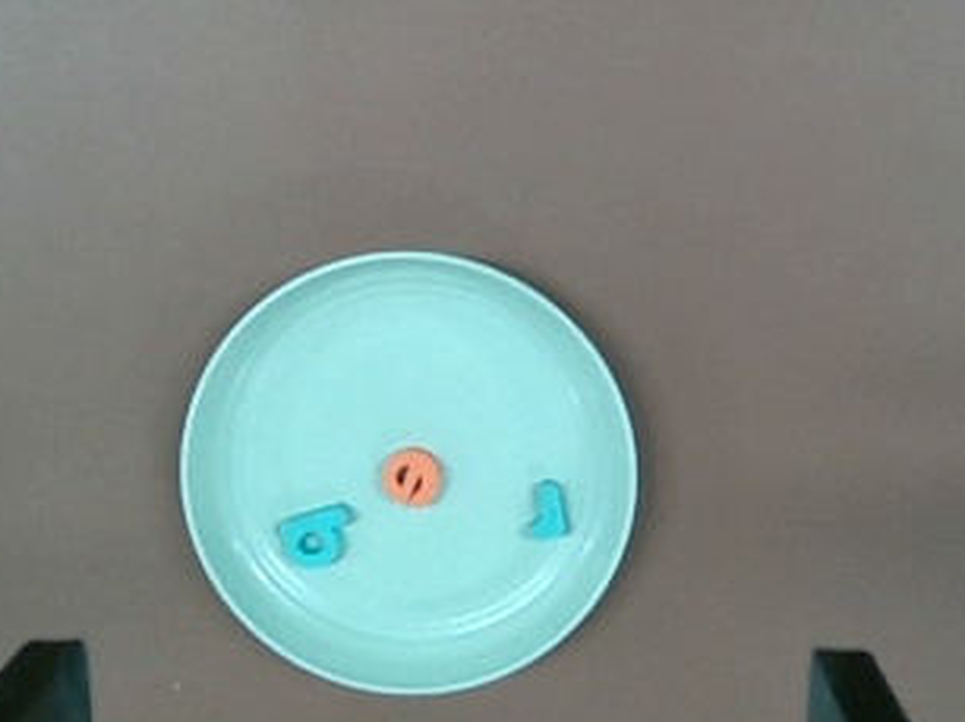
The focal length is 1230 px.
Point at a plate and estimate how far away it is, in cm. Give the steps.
Location: (411, 449)
Edges: (181, 472), (635, 472)
Span in the image = 635 - 181 = 454 px
Real span ≈ 19.9 cm
Depth = focal length · real span / span in the image = 1230 · 19.9 / 454 = 53.9 cm
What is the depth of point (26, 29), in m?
0.539
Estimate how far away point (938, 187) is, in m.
0.536
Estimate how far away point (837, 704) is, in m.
0.132
